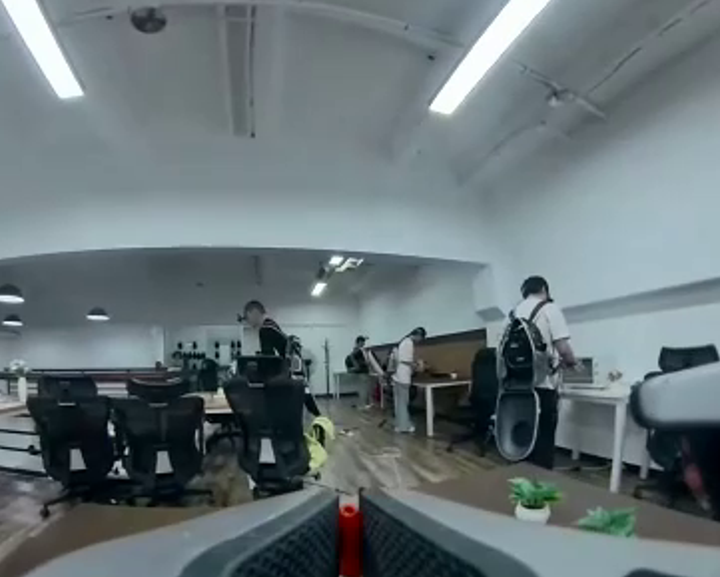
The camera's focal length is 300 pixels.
### Kindly provide the distance between the spot at (483, 212) and the spot at (250, 118). (Unit: meters) Roughly is fine.
around 2.8 m

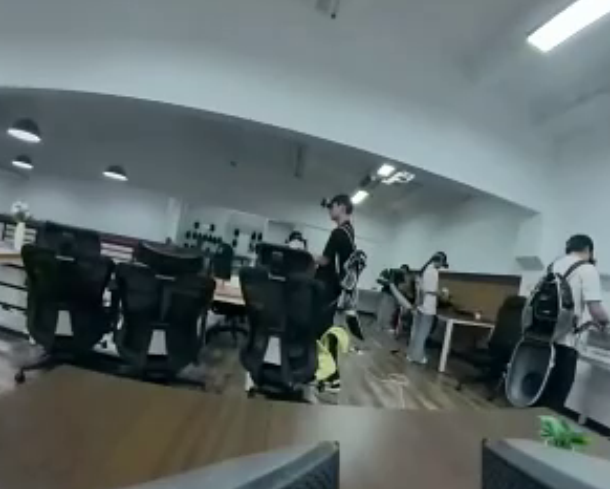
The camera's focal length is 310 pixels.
### Kindly provide the distance between the spot at (571, 250) and the spot at (462, 206). (Unit: meters) Roughly is fine.
around 2.9 m

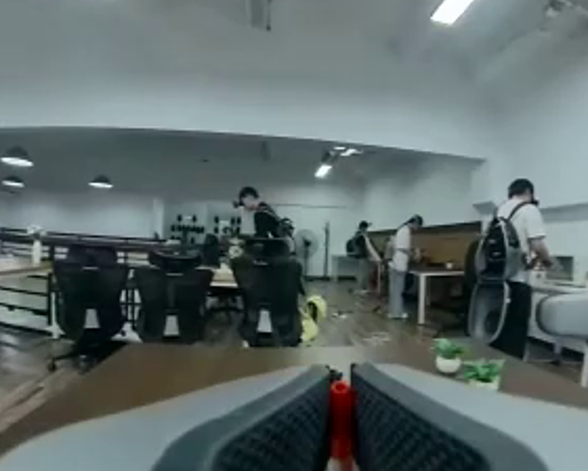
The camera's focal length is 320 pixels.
### Kindly provide the distance between the spot at (253, 263) and the spot at (316, 261). (Unit: meters) Roughly is fine.
around 3.2 m

